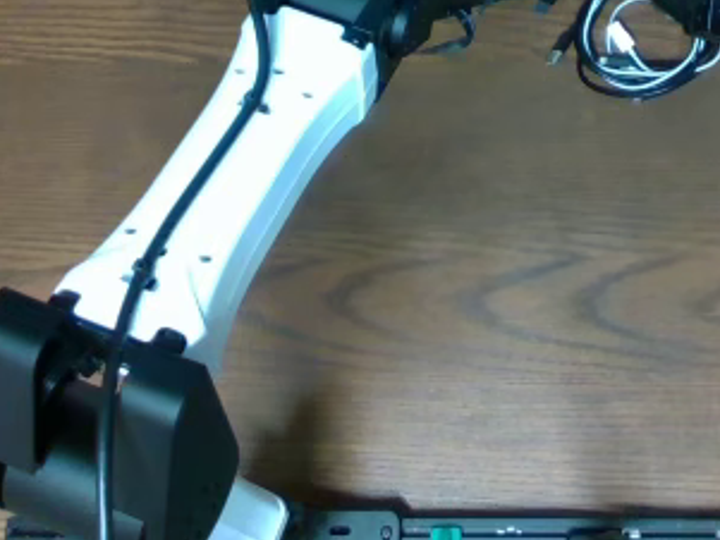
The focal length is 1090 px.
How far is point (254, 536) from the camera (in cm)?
65.0
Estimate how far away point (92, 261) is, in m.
0.444
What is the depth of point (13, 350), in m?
0.420
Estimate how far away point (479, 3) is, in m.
0.710
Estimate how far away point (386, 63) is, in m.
0.560
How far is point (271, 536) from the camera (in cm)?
66.9
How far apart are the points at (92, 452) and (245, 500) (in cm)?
18.0
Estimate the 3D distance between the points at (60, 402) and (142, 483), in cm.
6.6
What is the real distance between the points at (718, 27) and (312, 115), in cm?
33.8
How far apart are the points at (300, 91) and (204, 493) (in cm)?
17.9
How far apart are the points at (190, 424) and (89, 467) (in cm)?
6.6
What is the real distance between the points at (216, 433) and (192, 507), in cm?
3.3
